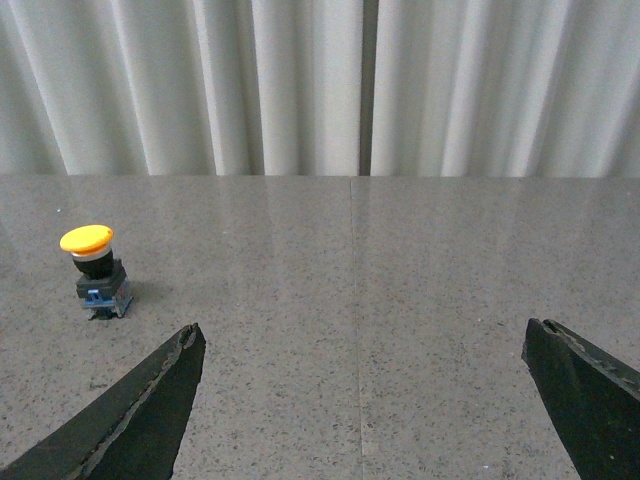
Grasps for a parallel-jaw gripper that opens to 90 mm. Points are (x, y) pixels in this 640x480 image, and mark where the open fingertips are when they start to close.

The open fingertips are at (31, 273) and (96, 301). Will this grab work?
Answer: No

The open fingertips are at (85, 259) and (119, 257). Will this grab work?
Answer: No

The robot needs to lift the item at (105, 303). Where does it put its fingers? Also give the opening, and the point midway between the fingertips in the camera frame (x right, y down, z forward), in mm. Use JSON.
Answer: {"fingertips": [[60, 269], [131, 264]], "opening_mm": 58, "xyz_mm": [-189, 19, 333]}

